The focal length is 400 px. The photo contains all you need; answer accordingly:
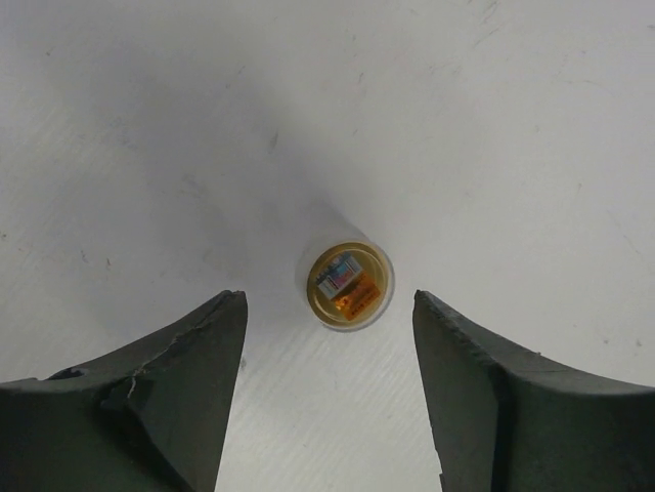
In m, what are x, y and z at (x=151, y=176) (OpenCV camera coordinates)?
(-0.063, -0.026, 0.143)

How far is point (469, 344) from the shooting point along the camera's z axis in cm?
9.1

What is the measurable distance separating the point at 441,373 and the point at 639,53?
204mm

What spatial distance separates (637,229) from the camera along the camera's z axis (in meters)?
0.22

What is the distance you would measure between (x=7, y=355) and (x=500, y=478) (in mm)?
159

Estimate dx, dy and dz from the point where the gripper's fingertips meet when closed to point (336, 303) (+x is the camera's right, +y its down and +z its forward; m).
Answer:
(0.003, 0.003, 0.010)

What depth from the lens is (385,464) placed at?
7.81 inches

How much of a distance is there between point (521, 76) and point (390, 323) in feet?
0.42

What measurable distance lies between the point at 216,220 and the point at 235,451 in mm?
100

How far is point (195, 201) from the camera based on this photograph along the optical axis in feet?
0.49

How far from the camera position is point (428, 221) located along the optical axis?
7.09 inches

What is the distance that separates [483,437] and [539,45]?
0.18m

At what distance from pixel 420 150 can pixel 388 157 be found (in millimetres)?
15

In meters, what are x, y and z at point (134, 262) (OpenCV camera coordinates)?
(-0.071, 0.005, 0.146)

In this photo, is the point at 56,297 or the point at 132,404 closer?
the point at 132,404

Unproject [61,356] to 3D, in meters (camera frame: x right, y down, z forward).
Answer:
(-0.097, 0.039, 0.145)

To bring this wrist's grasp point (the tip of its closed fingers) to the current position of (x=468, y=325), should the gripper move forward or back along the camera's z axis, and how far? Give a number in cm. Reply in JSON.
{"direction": "back", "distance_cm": 4.3}

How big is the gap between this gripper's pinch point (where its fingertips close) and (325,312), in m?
0.01

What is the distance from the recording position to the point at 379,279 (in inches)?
6.51

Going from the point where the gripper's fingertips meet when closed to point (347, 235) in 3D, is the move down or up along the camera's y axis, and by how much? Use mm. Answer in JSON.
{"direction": "up", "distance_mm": 24}

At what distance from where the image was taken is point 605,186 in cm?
20.8

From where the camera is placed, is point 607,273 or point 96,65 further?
point 607,273

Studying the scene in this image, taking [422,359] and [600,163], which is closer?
[422,359]

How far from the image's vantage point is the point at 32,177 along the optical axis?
0.433 ft

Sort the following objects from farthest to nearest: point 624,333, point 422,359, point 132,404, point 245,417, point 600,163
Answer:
point 624,333
point 600,163
point 245,417
point 422,359
point 132,404

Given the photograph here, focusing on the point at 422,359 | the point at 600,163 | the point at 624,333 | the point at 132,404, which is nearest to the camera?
the point at 132,404

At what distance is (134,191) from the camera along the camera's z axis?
0.14m
